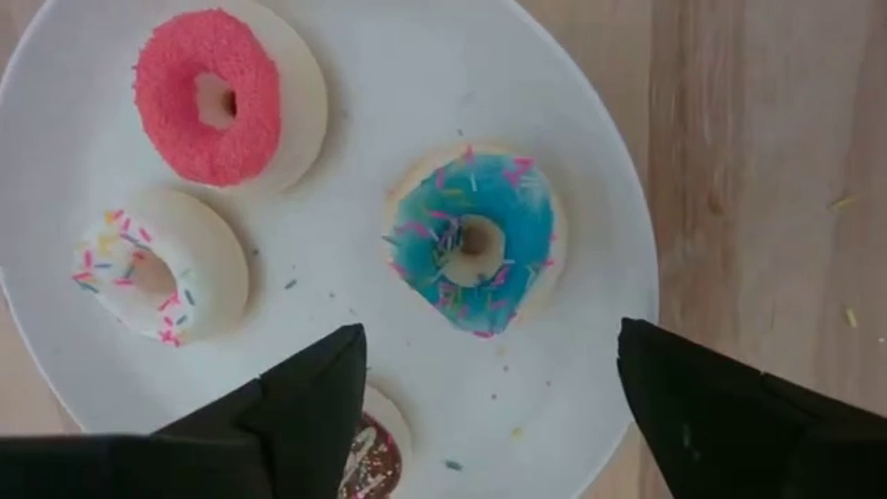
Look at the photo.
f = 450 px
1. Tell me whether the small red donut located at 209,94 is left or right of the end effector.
Left
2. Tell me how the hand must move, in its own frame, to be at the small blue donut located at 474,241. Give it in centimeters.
0.3 centimeters left, 1.8 centimeters up and 1.5 centimeters forward
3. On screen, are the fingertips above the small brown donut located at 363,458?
Yes
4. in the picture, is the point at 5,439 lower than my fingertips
Yes
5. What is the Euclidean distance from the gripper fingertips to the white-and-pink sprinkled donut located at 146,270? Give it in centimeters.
11.0 centimeters
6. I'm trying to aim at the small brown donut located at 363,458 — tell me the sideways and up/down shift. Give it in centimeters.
3.8 centimeters left and 5.8 centimeters down
